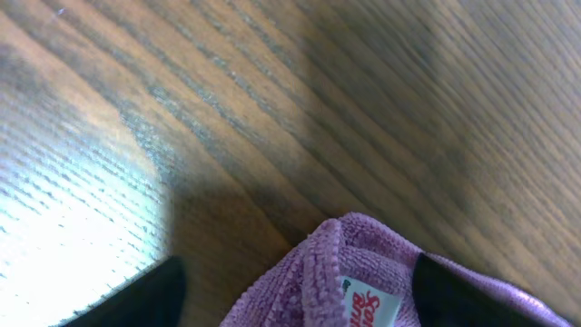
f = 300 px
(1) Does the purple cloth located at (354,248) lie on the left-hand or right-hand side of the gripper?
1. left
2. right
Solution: 2.
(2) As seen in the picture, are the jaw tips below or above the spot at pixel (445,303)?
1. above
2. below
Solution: 1.
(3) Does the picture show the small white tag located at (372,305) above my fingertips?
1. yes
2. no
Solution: 2.
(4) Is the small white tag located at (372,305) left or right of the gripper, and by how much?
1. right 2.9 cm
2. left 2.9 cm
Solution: 1.
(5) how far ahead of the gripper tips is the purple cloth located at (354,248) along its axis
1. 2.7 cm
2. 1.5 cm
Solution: 2.
